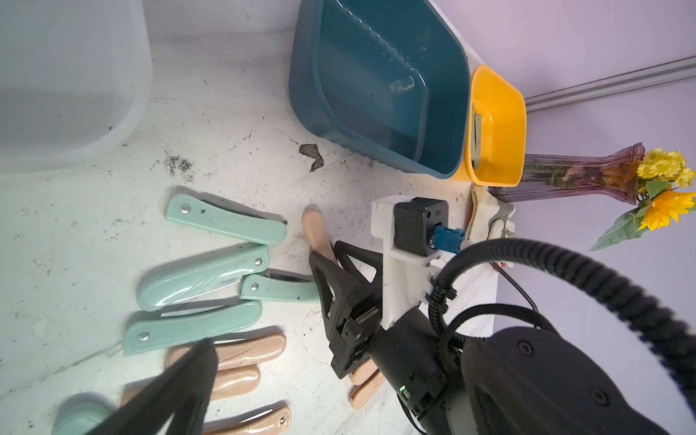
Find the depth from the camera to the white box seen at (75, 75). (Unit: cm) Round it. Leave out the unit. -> 15
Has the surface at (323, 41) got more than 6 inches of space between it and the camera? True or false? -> True.
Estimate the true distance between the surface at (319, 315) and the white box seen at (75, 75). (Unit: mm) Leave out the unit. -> 266
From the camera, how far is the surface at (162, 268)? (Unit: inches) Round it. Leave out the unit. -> 7
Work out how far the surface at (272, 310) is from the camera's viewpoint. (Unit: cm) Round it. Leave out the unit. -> 24
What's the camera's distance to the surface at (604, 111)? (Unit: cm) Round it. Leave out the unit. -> 55
